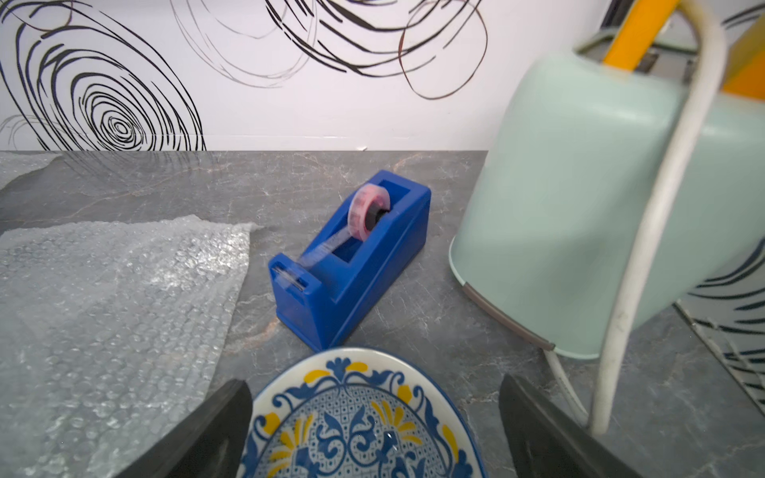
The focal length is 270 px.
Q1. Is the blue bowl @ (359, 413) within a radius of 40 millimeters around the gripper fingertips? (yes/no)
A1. No

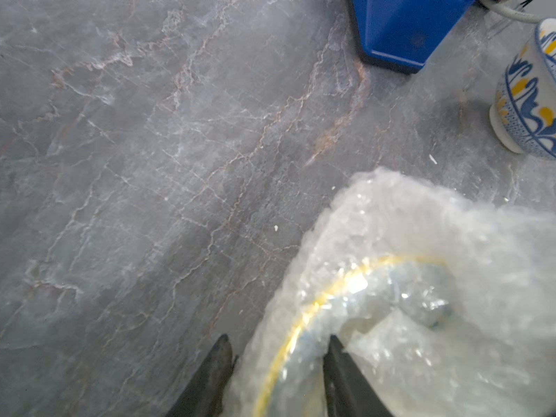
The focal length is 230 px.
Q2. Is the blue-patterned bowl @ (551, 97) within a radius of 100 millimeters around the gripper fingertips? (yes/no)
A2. No

